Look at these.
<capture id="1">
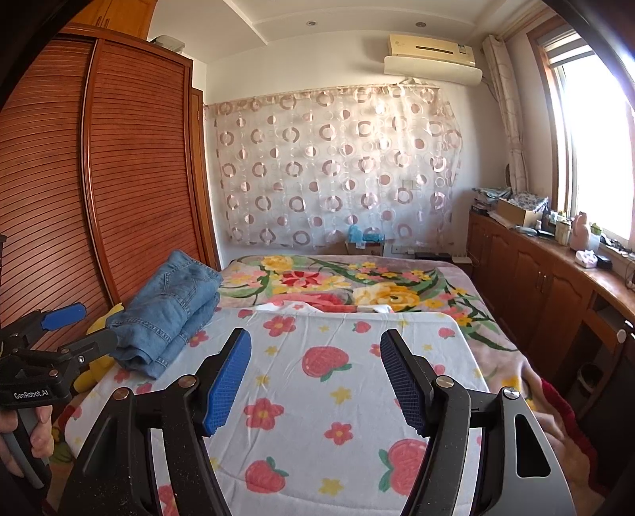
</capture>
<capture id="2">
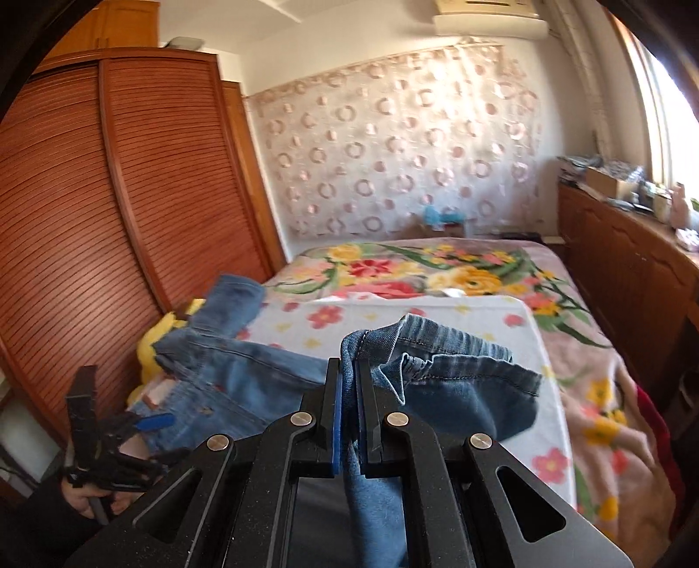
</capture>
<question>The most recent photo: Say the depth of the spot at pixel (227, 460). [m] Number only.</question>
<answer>0.060</answer>
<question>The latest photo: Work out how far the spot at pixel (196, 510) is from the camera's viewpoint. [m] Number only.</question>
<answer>0.043</answer>
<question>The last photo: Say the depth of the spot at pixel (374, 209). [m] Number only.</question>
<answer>2.108</answer>
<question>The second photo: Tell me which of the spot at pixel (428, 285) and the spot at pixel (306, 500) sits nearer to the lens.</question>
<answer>spot at pixel (306, 500)</answer>
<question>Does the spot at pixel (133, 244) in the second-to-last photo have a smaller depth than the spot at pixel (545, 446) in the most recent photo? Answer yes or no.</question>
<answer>No</answer>
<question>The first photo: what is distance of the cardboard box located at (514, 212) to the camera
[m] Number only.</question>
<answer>1.289</answer>
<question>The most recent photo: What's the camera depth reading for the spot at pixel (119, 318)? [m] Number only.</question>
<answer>0.734</answer>
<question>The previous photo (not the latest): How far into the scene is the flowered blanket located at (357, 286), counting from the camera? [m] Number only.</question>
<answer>1.263</answer>
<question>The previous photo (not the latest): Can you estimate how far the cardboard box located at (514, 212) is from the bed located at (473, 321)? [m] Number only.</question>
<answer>0.975</answer>
